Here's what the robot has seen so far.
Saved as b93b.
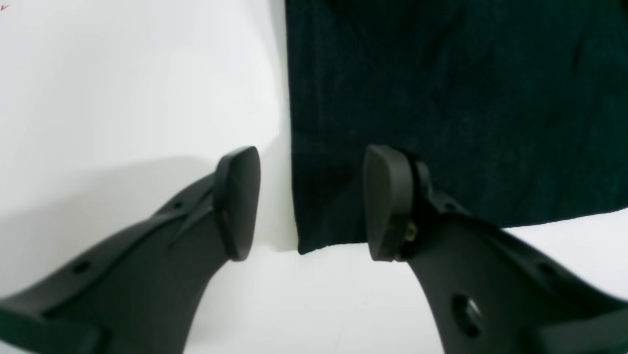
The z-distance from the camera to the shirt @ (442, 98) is fifteen centimetres.
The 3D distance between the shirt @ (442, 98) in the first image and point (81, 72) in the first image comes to nineteen centimetres.
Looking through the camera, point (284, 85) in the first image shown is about fourteen centimetres away.
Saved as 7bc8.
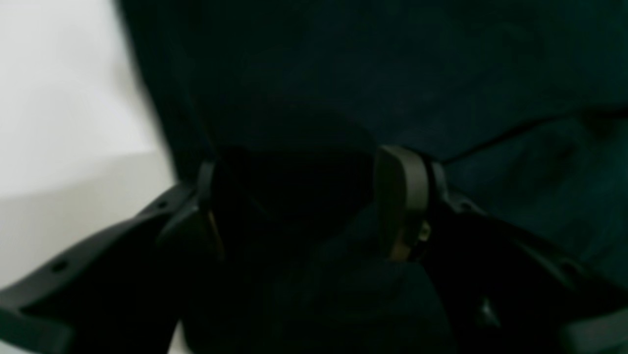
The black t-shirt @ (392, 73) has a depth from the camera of thirteen centimetres.
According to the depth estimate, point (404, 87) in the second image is thirteen centimetres from the camera.
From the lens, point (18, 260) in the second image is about thirteen centimetres away.
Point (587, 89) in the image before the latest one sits sixteen centimetres from the camera.
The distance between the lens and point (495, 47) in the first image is sixteen centimetres.
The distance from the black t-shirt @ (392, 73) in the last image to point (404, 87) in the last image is one centimetre.
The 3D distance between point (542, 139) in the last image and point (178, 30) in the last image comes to nineteen centimetres.
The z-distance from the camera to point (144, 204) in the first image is fourteen centimetres.
